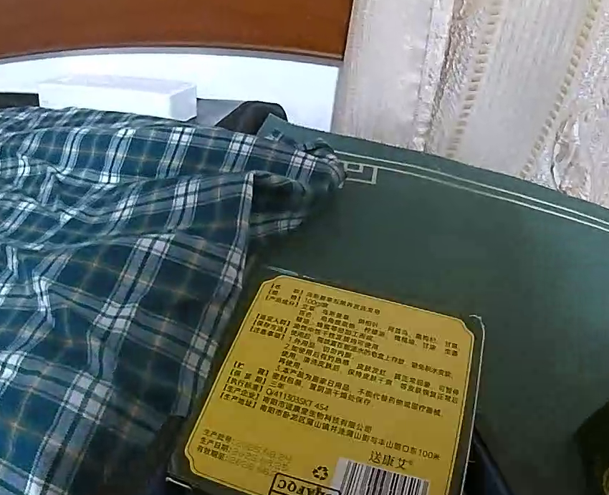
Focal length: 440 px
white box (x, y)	(x=119, y=97)
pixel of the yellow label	(x=327, y=396)
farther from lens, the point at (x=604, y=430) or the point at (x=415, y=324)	point at (x=604, y=430)
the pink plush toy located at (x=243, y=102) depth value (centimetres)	No pink plush toy in view.
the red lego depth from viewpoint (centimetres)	Not visible.
